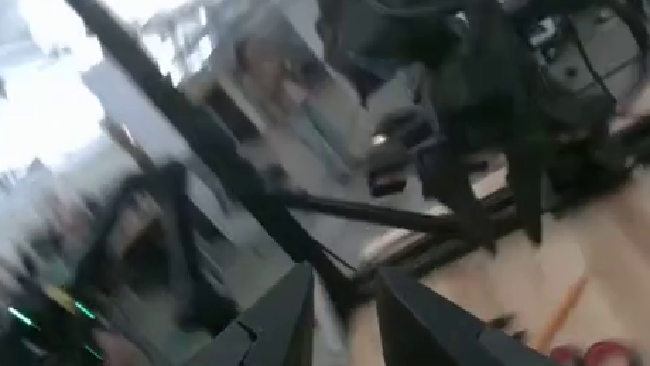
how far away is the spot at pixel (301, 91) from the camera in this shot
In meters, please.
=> Roughly 3.686 metres from the viewpoint.
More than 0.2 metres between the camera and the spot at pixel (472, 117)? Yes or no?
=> Yes
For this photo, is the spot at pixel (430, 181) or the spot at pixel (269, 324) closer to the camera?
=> It's the spot at pixel (269, 324).
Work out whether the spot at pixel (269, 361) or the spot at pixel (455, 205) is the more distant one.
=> The spot at pixel (455, 205) is the more distant one.
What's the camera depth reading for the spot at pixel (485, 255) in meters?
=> Roughly 0.613 metres from the viewpoint.
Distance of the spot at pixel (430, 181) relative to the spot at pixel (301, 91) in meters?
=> My estimate is 3.420 metres.
